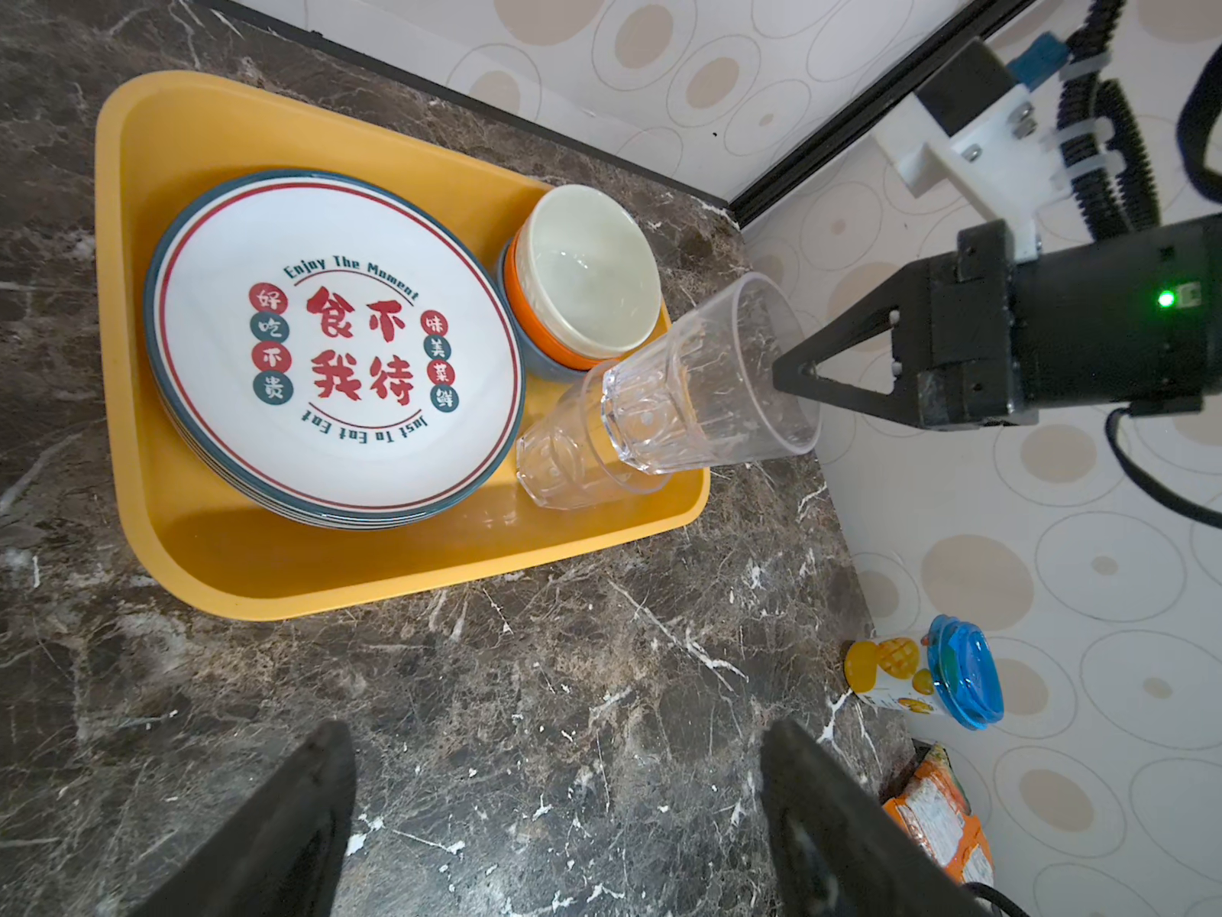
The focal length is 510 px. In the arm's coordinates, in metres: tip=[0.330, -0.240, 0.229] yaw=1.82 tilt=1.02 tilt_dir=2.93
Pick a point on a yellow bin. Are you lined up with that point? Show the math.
Yellow bin: at (190, 131)
Going straight down, the gripper lands at: (295, 721)
Gap right in the picture ≈ -0.105 m
Gap up in the picture ≈ 0.253 m
Picture right, in the arm's axes = (cos(yaw), sin(yaw)) = (cos(1.82), sin(1.82)) = (-0.247, 0.969)
Picture up, in the arm's axes = (-sin(yaw), cos(yaw)) = (-0.969, -0.247)
Move = gap right · picture right + gap up · picture up = -0.105 · (-0.247, 0.969) + 0.253 · (-0.969, -0.247) = (-0.219, -0.164) m
Target = tip + move = (0.330, -0.240) + (-0.219, -0.164) = (0.111, -0.404) m
Length of the move = √((-0.219)² + (-0.164)²) = 0.274 m
Lined up (within 0.02 m)? 0.274 ≥ 0.02, so no
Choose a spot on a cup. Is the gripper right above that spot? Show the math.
Cup: at (699, 409)
Going straight down, the gripper lands at: (295, 721)
Gap right in the picture ≈ 0.117 m
Gap up in the picture ≈ 0.124 m
Picture right, in the arm's axes = (cos(yaw), sin(yaw)) = (cos(1.82), sin(1.82)) = (-0.247, 0.969)
Picture up, in the arm's axes = (-sin(yaw), cos(yaw)) = (-0.969, -0.247)
Move = gap right · picture right + gap up · picture up = 0.117 · (-0.247, 0.969) + 0.124 · (-0.969, -0.247) = (-0.149, 0.083) m
Target = tip + move = (0.330, -0.240) + (-0.149, 0.083) = (0.181, -0.157) m
Length of the move = √((-0.149)² + 0.083²) = 0.171 m
Lined up (within 0.02 m)? 0.171 ≥ 0.02, so no
